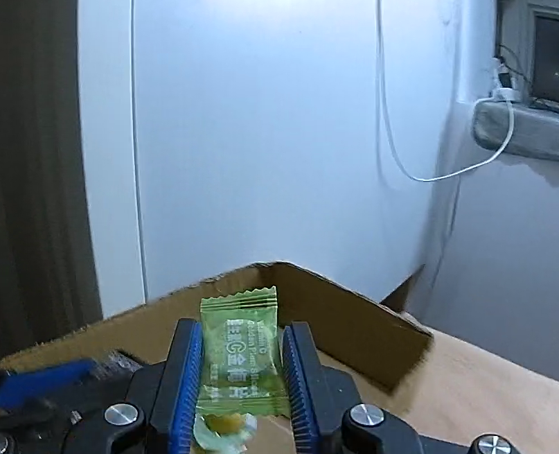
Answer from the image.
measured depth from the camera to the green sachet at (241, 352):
13 cm
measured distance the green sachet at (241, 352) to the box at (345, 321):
21 cm
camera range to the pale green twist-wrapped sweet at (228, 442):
24 cm
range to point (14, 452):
6 cm
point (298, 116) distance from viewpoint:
38 cm
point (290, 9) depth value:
34 cm
